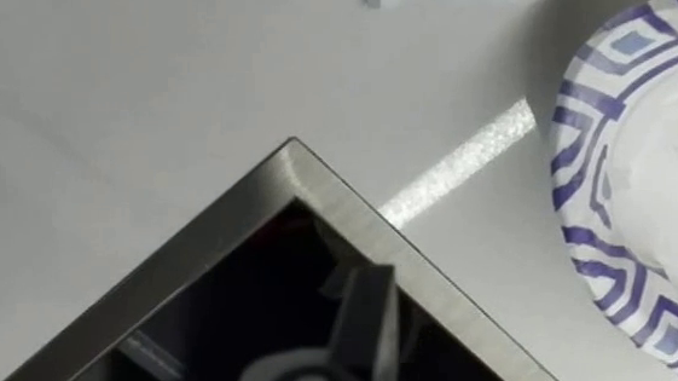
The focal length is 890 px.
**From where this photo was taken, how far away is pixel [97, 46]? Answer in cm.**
31.2 centimetres

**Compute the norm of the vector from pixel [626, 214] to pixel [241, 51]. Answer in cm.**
15.2 centimetres

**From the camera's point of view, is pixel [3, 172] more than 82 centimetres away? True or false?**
False

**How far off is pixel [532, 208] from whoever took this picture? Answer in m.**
0.329 metres

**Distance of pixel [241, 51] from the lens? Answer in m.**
0.307 metres

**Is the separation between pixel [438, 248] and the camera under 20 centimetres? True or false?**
False

